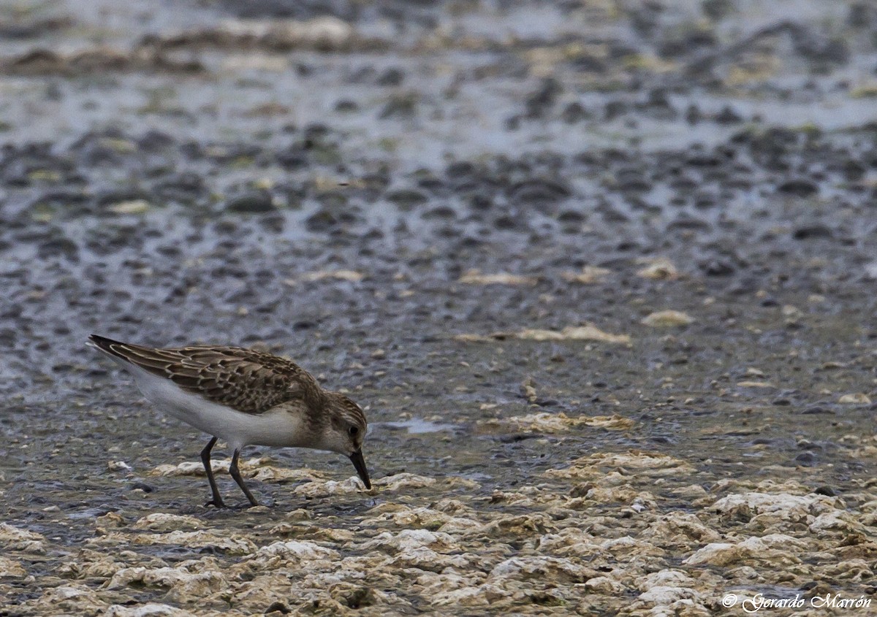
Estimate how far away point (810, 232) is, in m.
12.89
